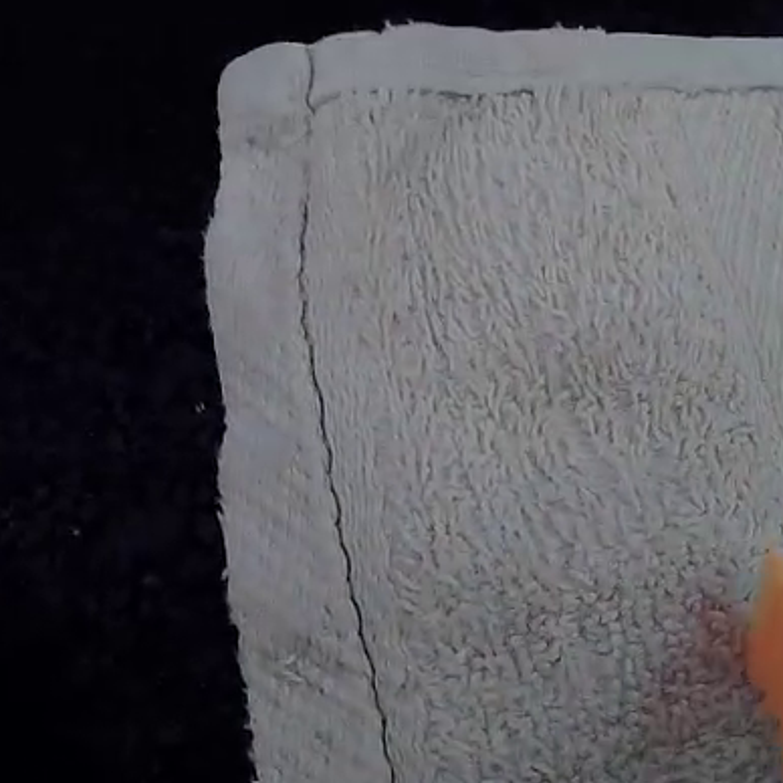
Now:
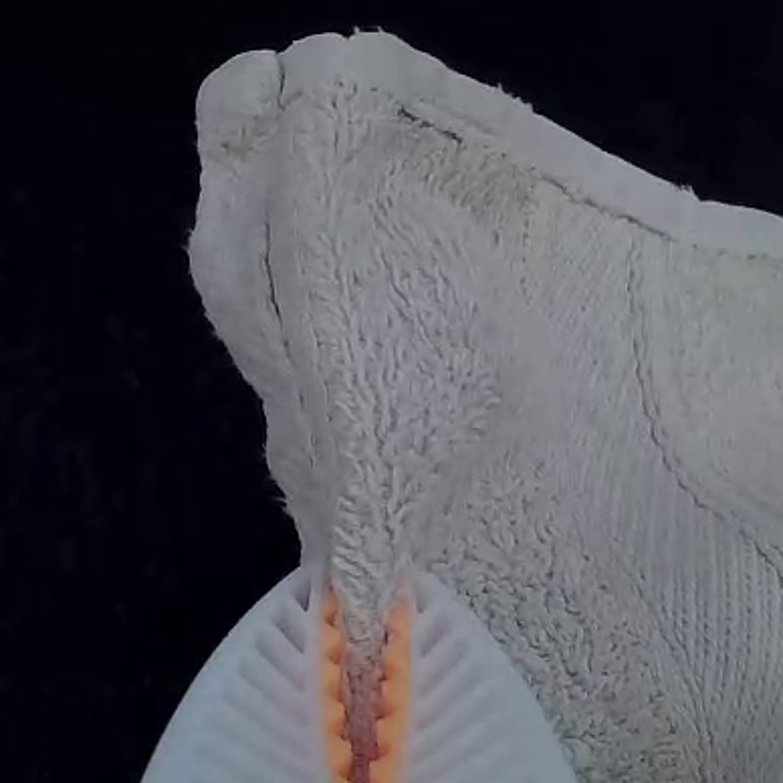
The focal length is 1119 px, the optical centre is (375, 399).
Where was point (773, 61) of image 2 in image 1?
out of view
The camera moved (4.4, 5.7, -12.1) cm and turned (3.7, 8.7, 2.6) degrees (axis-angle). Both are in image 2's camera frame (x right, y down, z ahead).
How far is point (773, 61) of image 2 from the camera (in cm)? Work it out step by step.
Match in image 1: out of view, so can't triangulate
Estimated depth ≈ 29.9 cm
